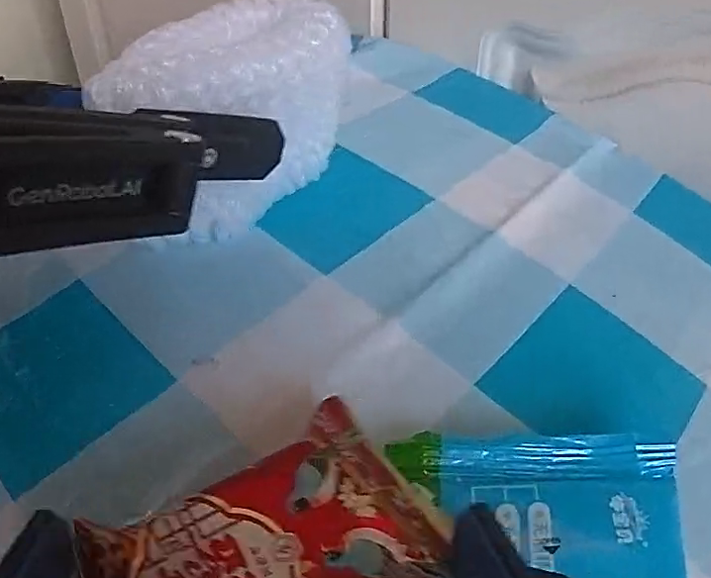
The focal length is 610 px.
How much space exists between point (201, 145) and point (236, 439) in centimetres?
7.5

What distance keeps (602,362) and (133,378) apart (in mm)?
135

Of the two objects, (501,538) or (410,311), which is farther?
(410,311)

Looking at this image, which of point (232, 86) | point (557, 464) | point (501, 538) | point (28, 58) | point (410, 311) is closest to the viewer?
point (501, 538)

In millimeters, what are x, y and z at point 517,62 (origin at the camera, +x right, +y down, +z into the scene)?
(80, -109, 273)

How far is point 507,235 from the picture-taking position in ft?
0.674

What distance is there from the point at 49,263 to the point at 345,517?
0.453ft

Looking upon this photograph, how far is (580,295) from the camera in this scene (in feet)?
0.618

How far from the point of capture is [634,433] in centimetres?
13.9

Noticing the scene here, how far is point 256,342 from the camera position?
16.9cm

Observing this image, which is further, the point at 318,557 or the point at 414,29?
the point at 414,29

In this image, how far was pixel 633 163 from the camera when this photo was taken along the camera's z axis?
0.244 meters

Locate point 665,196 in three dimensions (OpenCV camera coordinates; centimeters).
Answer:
(13.1, -4.1, 23.0)

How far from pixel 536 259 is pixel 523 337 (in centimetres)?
3.5

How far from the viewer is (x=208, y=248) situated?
194 millimetres

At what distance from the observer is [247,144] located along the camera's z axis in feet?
0.524

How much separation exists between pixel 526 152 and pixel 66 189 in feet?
0.639

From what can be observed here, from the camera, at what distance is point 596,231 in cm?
21.0

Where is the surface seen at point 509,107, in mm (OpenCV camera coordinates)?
(72, -84, 266)

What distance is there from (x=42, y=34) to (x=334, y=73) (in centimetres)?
59.8

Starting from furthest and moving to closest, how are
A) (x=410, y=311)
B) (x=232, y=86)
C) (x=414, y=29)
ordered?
(x=414, y=29), (x=410, y=311), (x=232, y=86)

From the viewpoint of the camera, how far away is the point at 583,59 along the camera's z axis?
0.248m

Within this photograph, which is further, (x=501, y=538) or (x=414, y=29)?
(x=414, y=29)
